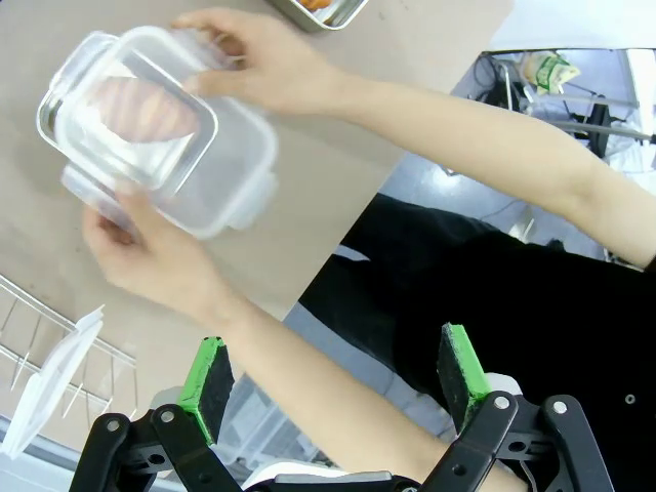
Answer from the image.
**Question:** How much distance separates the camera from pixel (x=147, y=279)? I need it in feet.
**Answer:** about 0.9 feet

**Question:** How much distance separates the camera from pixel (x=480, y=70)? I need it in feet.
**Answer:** about 5.8 feet

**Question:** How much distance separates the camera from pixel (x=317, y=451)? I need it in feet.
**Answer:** about 6.0 feet

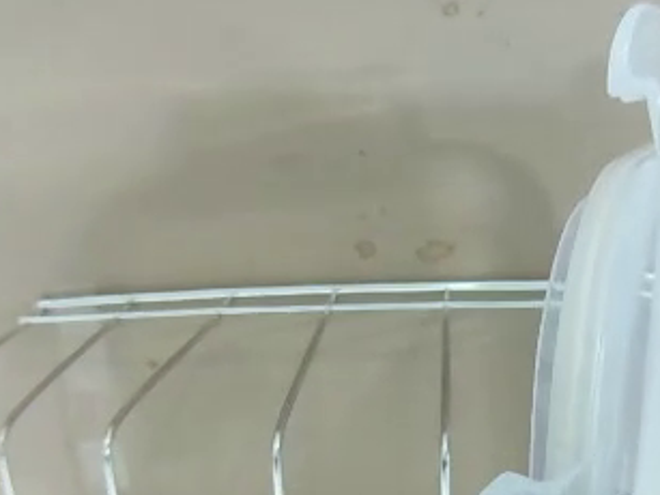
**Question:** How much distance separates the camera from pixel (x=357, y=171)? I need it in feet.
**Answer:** about 0.8 feet

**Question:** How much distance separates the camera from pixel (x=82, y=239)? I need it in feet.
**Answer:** about 0.9 feet

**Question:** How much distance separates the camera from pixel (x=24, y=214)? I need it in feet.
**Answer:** about 0.9 feet

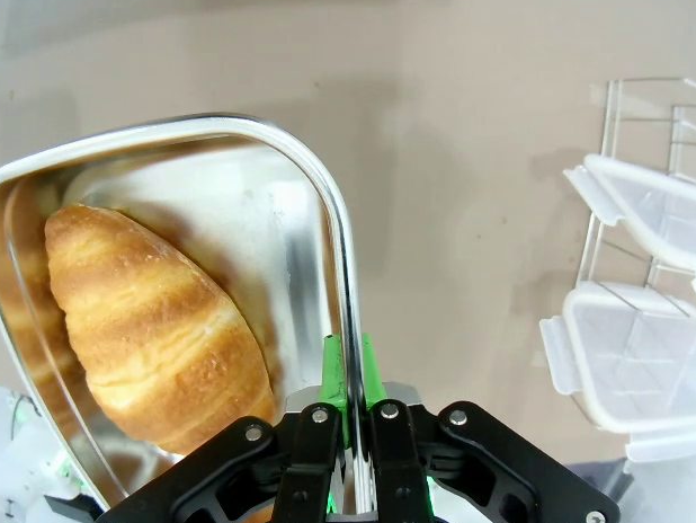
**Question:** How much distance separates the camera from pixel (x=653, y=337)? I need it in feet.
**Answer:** about 0.9 feet

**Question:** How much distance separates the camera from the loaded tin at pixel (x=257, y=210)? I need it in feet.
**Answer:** about 0.5 feet

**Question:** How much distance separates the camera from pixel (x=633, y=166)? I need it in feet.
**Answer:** about 0.9 feet

